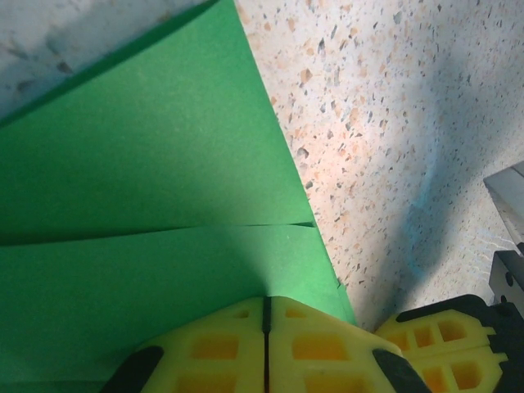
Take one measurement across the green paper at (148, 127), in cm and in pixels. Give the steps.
Actual size ≈ 3.5 cm
Edges: (142, 39), (156, 229)
Apparent size = sqrt((156 - 142)^2 + (229 - 39)^2) = 191 px
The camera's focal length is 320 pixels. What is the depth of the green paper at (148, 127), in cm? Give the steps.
Depth = focal length * actual size / apparent size = 320 * 3.5 / 191 = 5.9 cm
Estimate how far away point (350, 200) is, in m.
0.11
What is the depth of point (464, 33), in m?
0.13
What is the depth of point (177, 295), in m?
0.07
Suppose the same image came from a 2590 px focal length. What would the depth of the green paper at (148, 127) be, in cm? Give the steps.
Depth = focal length * actual size / apparent size = 2590 * 3.5 / 191 = 47.5 cm
